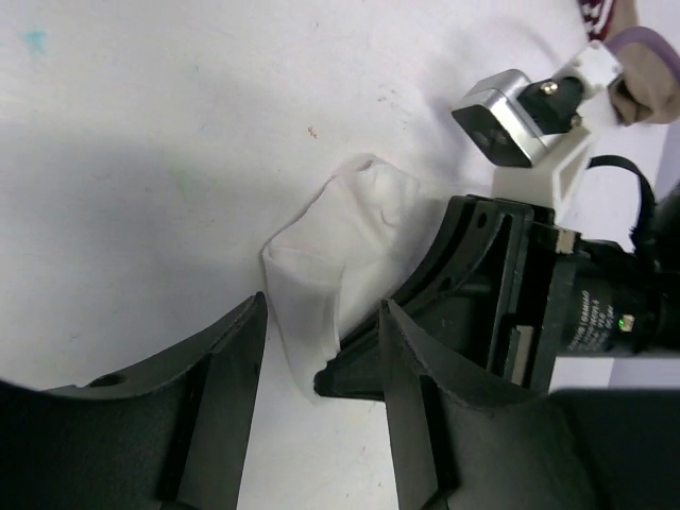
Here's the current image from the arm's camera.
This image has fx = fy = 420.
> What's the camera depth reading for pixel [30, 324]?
Looks like 13.2 cm.
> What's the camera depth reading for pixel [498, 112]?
Looks like 18.6 cm.
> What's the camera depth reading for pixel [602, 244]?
Looks like 20.9 cm.
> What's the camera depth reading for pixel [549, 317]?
Looks like 17.8 cm.
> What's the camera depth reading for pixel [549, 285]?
Looks like 17.5 cm.
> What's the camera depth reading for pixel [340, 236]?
Looks like 20.6 cm.
